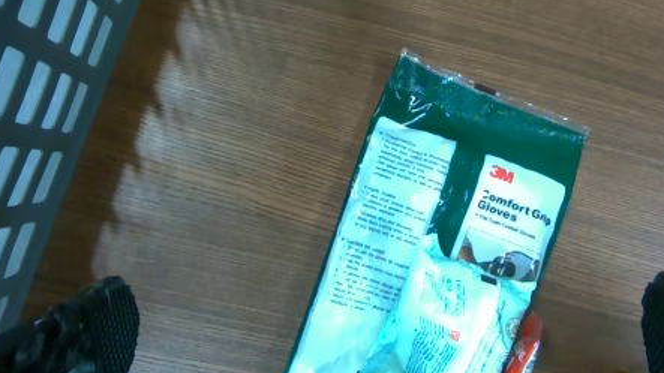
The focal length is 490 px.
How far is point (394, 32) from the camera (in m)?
0.324
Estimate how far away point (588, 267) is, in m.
0.321
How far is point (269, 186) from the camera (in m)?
0.301
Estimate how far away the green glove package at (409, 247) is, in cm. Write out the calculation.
Physical size ~ 12.6 cm
Edges: (339, 224), (534, 290)
Apparent size = sqrt((534 - 339)**2 + (290 - 224)**2) = 206 px
Depth = focal length * physical size / apparent size = 490 * 12.6 / 206 = 30.0 cm
